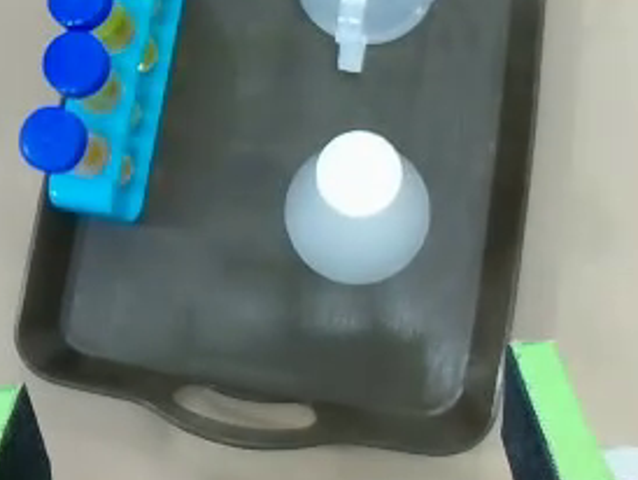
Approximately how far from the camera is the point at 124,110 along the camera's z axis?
464mm

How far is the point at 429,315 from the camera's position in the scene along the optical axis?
1.653ft

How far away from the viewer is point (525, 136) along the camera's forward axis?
48.6 centimetres

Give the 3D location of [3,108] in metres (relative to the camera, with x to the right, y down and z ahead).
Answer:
(-0.210, -0.086, 0.533)

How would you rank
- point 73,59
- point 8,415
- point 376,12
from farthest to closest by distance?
point 376,12, point 73,59, point 8,415

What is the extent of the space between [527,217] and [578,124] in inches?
2.68

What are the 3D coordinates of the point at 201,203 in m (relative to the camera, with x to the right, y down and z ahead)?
(-0.072, -0.022, 0.515)

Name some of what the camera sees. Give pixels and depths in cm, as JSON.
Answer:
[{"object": "dark tray", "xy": [492, 159], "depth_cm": 51.0}, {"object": "conical flask", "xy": [359, 213], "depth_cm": 36.9}, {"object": "blue rack", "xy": [126, 94], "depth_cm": 46.4}]

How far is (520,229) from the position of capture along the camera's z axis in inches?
18.73

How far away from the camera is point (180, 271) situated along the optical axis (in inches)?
20.15

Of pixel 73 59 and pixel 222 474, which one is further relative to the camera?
pixel 222 474

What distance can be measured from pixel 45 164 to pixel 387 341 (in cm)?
22.4

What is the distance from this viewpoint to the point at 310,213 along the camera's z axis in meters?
0.450

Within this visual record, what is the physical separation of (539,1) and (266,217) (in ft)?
0.694

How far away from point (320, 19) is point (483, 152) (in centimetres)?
12.8

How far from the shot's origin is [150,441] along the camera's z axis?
1.666 feet

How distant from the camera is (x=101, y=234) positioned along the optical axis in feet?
1.693

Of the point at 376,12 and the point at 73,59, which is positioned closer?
the point at 73,59
